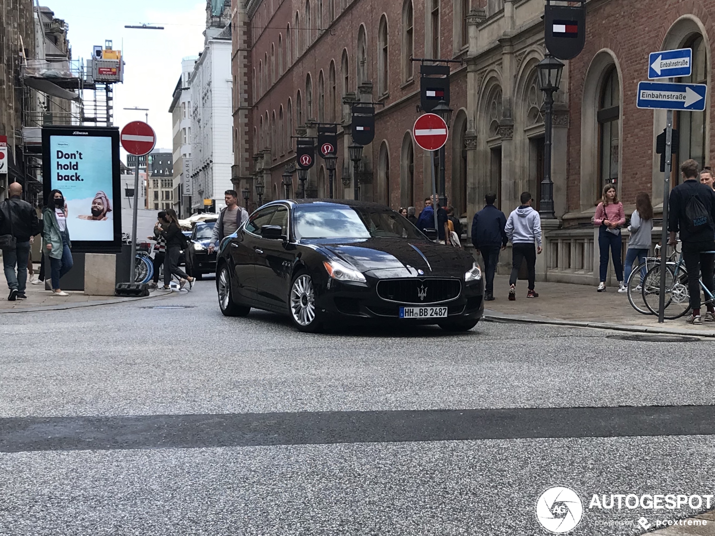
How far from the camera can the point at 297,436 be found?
16.2 feet

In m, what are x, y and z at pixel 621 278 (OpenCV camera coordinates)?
(4.41, 0.17, 16.03)

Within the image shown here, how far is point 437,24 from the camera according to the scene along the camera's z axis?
30266 mm

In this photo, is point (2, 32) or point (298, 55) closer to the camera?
point (2, 32)

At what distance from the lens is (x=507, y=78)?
75.2 feet

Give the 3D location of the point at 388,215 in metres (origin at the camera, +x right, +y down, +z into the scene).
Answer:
(0.37, -0.62, 11.38)

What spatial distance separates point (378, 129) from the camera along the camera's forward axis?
1433 inches

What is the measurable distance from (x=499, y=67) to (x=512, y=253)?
27.1 ft

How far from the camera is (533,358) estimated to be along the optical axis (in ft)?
25.6

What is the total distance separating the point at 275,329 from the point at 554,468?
6533 mm

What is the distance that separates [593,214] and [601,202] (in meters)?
3.17

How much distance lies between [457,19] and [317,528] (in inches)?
1012

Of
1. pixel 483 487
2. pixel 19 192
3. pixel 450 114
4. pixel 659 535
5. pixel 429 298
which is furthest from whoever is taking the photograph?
pixel 450 114

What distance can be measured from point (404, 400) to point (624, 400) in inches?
53.0

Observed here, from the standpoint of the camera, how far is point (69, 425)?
5.23 m

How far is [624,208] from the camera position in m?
17.9

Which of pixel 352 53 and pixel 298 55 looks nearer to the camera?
pixel 352 53

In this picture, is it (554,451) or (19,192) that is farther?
(19,192)

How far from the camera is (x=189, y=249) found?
23344mm

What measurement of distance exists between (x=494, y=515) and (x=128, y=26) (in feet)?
175

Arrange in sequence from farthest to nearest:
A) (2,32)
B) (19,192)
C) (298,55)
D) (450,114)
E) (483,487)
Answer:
1. (298,55)
2. (2,32)
3. (450,114)
4. (19,192)
5. (483,487)

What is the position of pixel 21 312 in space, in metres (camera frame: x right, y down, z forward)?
(-4.65, 0.61, 13.30)

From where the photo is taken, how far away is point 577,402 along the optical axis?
5.84 m
